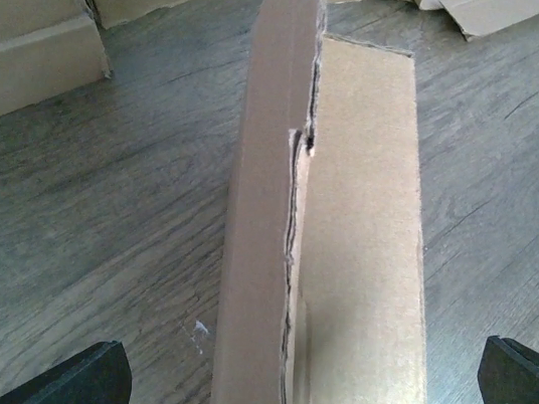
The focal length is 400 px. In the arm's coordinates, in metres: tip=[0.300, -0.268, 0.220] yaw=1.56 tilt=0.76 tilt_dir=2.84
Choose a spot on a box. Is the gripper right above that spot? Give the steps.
Box: pixel (320, 361)
Spot straight below the gripper: (228, 345)
Gap right in the image ≈ 0.012 m
Gap up in the image ≈ -0.002 m
Image right, in the arm's axes = (cos(yaw), sin(yaw)) = (cos(1.56), sin(1.56)) = (0.011, 1.000)
Image up, in the arm's axes = (-sin(yaw), cos(yaw)) = (-1.000, 0.011)
Move = gap right × image right + gap up × image up = 0.012 × (0.011, 1.000) + (-0.002) × (-1.000, 0.011) = (0.002, 0.012) m
Goal = tip + move = (0.300, -0.268) + (0.002, 0.012) = (0.302, -0.256) m
Distance to move = √(0.002² + 0.012²) = 0.012 m
Lined up (within 0.02 m)? 0.012 < 0.02, so yes
